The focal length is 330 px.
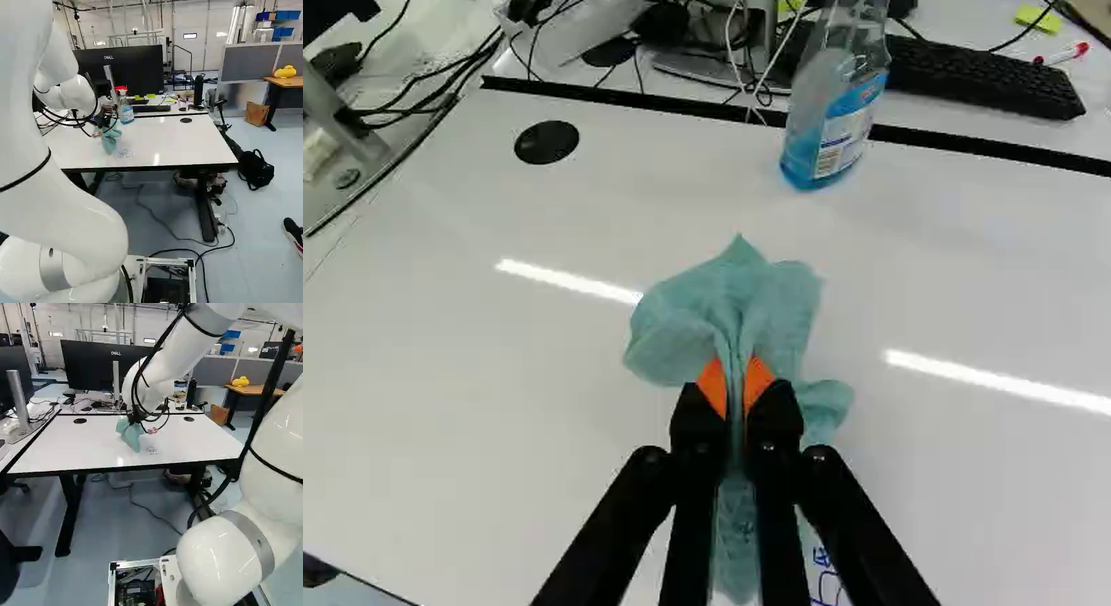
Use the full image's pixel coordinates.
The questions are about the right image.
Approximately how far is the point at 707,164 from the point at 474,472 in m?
0.395

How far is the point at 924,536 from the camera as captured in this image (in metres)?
0.225

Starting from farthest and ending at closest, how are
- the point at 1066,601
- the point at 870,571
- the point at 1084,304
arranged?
1. the point at 1084,304
2. the point at 1066,601
3. the point at 870,571

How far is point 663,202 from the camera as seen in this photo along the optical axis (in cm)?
39.6

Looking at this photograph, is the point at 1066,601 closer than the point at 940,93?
Yes

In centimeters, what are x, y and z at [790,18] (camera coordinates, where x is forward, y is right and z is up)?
(50.2, 12.8, 43.6)

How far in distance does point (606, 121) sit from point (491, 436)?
409 mm

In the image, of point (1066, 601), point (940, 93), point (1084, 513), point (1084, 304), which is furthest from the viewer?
point (940, 93)

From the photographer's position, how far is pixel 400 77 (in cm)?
61.5

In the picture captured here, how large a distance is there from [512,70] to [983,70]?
686 millimetres

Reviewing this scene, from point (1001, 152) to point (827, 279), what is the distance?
12.74 inches

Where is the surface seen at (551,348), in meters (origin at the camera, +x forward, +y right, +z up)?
(0.321, -0.146, -0.044)

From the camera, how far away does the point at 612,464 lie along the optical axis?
0.881 ft

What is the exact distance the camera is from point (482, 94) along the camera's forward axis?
51.6 centimetres

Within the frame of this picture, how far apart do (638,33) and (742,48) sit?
169 mm

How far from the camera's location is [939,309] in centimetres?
30.8

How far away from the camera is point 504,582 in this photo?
0.238 metres

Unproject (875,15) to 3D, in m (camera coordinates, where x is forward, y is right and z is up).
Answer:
(0.260, 0.137, 0.235)

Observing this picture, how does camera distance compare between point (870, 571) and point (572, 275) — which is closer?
point (870, 571)

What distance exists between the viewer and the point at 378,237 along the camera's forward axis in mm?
402

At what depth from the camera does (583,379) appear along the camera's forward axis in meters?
0.305

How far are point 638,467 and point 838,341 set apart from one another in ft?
0.781

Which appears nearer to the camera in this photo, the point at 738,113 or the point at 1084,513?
the point at 1084,513
